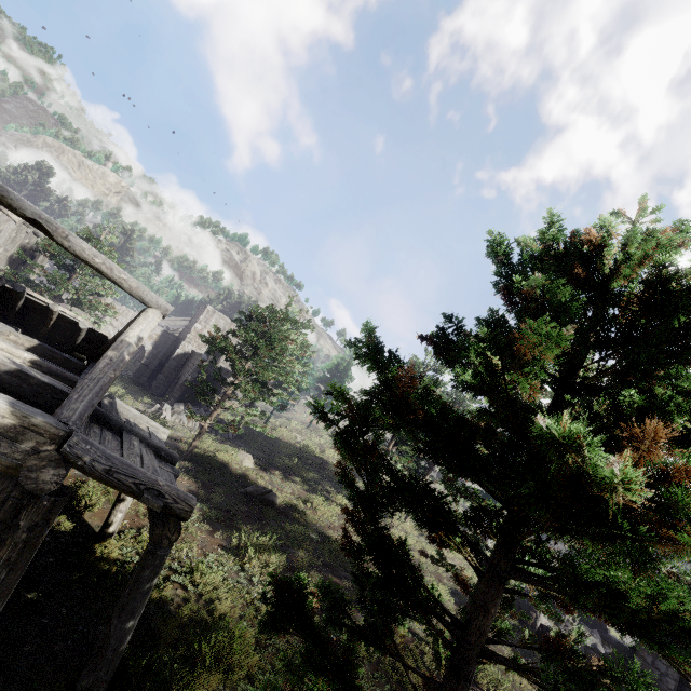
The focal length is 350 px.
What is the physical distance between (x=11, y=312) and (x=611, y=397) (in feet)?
49.6

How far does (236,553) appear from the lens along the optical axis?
12070mm

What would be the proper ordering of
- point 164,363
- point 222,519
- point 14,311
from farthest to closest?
point 164,363, point 222,519, point 14,311

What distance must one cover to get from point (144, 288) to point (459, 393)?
75.9 feet

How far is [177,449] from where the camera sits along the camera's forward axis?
17969 mm

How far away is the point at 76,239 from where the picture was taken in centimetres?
884

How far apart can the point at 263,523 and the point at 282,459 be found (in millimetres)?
10929

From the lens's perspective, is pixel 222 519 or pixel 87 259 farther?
pixel 222 519

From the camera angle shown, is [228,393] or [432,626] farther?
[228,393]

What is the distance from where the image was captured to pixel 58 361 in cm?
1027

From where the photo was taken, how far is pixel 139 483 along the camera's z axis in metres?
5.84

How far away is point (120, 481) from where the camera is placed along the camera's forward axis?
5.66m

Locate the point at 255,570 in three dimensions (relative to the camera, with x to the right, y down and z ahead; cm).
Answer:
(-294, 735, 1128)

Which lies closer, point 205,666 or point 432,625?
point 432,625

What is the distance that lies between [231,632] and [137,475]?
451cm

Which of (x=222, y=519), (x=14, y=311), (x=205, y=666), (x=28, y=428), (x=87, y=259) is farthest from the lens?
(x=222, y=519)

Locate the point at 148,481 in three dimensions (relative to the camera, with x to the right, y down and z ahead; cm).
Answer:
(-340, 233, 595)

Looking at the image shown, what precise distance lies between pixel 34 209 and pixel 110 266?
77.2 inches

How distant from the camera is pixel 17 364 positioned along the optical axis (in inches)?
271

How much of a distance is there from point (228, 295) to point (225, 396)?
58726 mm

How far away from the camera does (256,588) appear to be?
33.9ft

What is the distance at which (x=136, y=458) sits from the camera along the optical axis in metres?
6.76

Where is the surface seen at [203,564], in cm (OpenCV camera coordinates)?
(-405, 624, 986)
